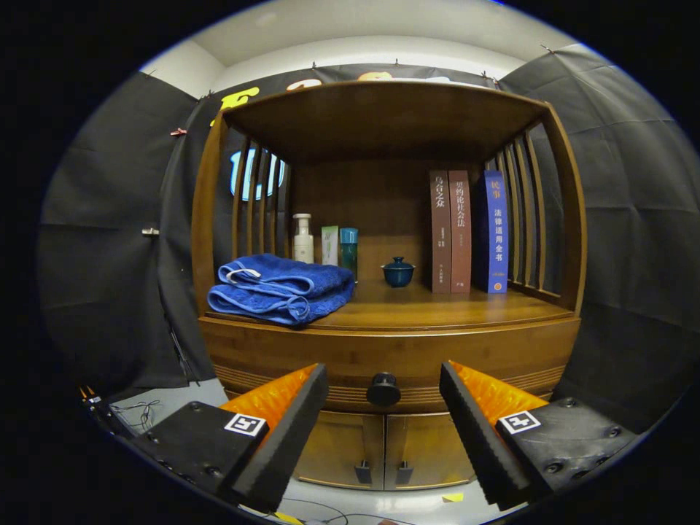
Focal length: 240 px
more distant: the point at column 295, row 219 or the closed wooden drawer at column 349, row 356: The point at column 295, row 219
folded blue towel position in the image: column 280, row 287
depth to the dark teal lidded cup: 47.7 cm
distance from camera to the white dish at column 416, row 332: Not found
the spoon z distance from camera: Not in this picture
